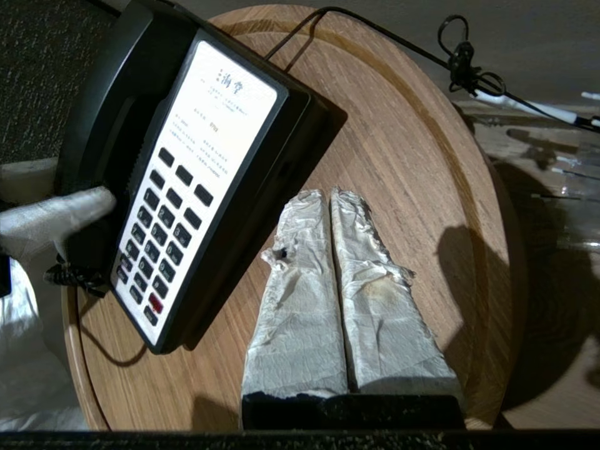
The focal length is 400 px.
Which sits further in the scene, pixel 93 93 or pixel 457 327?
pixel 93 93

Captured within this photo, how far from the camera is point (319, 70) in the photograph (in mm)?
257

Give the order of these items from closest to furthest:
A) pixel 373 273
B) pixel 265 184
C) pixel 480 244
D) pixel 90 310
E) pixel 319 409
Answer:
pixel 319 409, pixel 373 273, pixel 480 244, pixel 265 184, pixel 90 310

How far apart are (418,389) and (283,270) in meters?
0.036

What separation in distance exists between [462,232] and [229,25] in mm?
216

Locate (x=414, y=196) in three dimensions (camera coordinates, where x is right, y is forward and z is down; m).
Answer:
(0.064, 0.225, -0.016)

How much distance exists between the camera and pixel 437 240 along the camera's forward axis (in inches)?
8.55

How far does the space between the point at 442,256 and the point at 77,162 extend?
0.233m

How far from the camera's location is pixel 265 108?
215mm

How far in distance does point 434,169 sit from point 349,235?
14.0 centimetres

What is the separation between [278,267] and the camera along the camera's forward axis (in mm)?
90

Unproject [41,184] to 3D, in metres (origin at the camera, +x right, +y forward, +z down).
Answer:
(-0.190, 0.288, -0.030)

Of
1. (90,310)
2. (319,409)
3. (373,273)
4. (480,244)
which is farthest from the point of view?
(90,310)

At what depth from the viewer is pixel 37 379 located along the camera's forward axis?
22.08 inches

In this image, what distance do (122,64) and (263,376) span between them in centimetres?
22.1

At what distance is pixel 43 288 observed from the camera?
1.746 feet

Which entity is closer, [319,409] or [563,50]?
[319,409]

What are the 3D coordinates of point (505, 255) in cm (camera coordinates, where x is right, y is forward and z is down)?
(9.8, 19.3, 1.5)

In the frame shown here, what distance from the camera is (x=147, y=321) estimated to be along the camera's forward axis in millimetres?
288

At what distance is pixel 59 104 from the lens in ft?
1.651

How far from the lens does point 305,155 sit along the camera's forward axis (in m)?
0.248

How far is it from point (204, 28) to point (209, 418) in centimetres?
26.8

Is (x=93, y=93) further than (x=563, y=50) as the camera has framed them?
No
